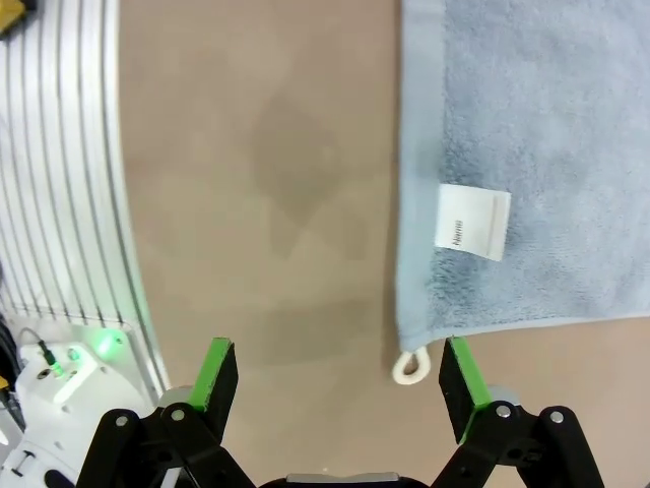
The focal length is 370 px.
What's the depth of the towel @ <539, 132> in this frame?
roughly 14.6 centimeters
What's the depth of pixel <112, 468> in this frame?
roughly 6.8 centimeters
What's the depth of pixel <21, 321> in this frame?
roughly 38.7 centimeters
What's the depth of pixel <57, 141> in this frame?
roughly 29.4 centimeters
